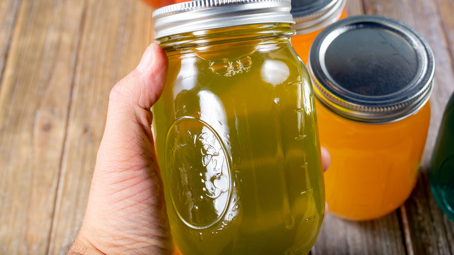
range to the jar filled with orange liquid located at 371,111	16 inches
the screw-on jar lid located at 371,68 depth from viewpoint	17 inches
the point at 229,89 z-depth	14 inches
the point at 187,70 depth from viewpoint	15 inches
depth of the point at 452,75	22 inches
